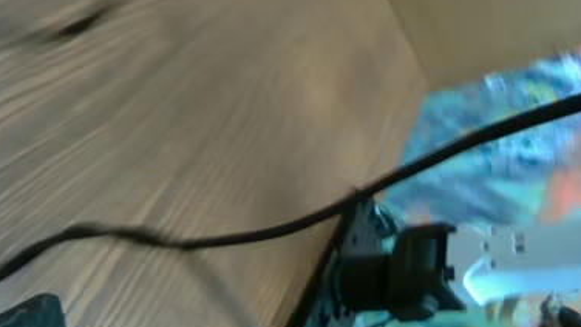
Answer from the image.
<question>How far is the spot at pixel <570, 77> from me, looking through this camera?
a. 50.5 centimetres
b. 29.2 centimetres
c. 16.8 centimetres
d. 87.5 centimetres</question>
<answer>d. 87.5 centimetres</answer>
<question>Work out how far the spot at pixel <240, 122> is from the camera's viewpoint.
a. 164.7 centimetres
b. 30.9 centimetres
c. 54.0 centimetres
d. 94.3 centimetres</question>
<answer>c. 54.0 centimetres</answer>
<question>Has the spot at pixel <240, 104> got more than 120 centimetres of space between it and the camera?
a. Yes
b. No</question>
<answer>b. No</answer>
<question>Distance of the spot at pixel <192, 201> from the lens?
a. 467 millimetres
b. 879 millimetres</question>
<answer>a. 467 millimetres</answer>
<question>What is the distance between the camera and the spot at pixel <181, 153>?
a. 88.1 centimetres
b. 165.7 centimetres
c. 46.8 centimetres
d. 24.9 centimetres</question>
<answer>c. 46.8 centimetres</answer>
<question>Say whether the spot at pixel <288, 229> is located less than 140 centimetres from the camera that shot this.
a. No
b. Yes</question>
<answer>b. Yes</answer>
